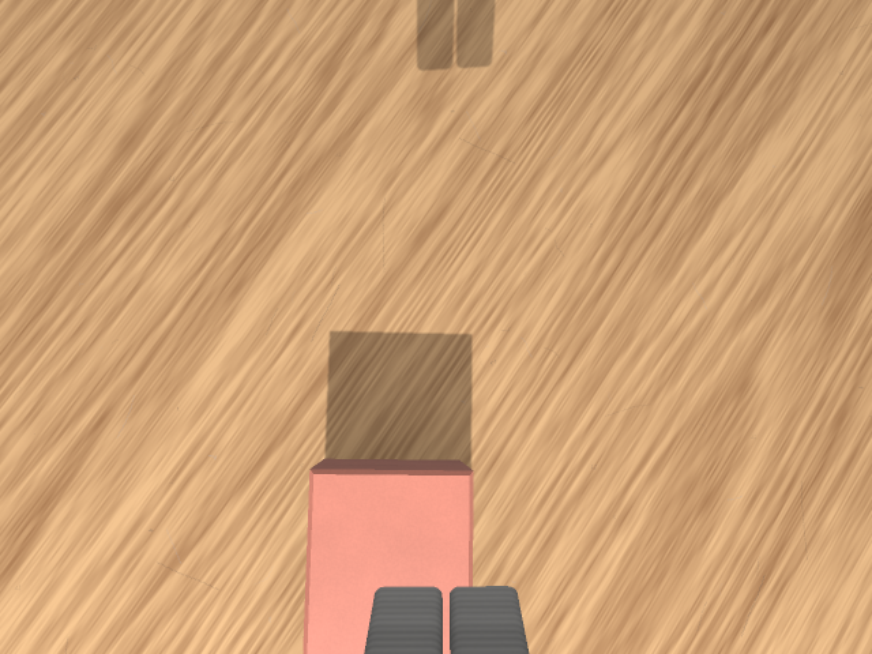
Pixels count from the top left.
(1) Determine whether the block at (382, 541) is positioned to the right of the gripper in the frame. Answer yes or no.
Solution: no
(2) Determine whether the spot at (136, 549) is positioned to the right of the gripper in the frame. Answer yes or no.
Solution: no
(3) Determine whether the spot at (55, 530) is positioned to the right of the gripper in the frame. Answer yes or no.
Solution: no
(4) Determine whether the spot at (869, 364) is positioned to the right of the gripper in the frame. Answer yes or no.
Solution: yes
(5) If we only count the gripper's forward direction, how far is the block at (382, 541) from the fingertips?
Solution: 0.090 m
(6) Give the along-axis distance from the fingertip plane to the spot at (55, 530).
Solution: 0.126 m
